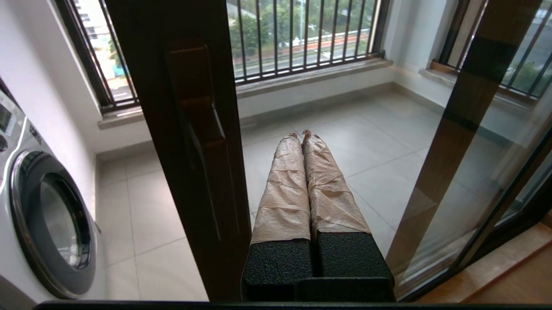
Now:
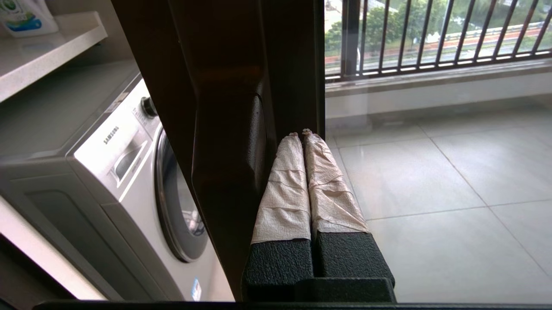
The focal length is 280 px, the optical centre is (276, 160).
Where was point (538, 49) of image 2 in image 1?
[358, 53]
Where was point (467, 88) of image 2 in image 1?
[317, 87]
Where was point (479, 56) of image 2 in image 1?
[321, 60]
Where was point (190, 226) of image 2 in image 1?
[71, 262]
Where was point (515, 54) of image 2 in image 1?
[344, 58]
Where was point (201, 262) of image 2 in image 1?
[92, 295]
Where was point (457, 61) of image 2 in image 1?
[305, 66]
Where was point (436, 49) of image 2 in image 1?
[288, 56]
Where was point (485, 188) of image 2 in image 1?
[340, 165]
